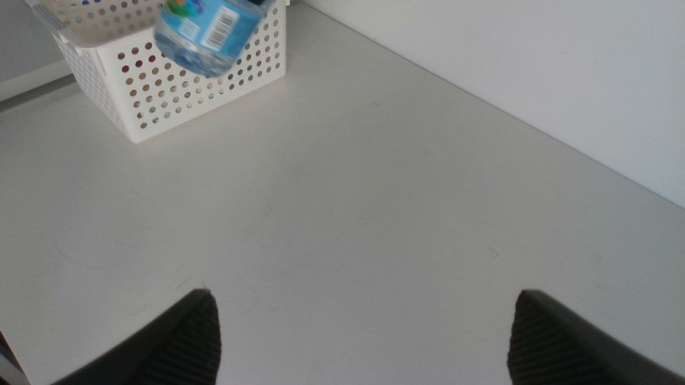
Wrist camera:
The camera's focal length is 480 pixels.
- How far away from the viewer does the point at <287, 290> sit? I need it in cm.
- approx. 46.9 cm
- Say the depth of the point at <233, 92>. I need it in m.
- approx. 0.656 m
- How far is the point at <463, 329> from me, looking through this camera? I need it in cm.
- approx. 44.5 cm
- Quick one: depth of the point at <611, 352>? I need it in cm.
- approx. 8.5 cm
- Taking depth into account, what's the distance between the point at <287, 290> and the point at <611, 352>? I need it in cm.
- approx. 40.2 cm
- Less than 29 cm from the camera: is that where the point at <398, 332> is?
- no
